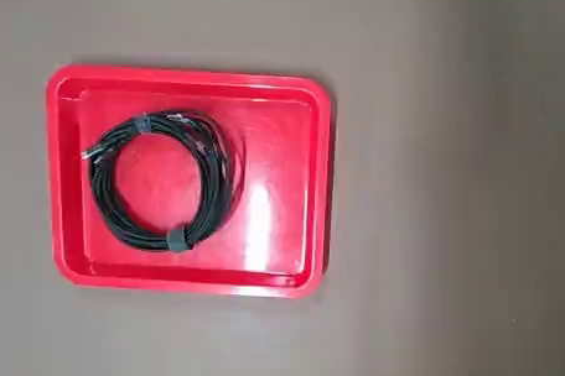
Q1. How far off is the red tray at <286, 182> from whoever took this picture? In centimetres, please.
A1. 60.6 cm

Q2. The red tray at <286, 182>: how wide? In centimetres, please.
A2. 34.5 cm

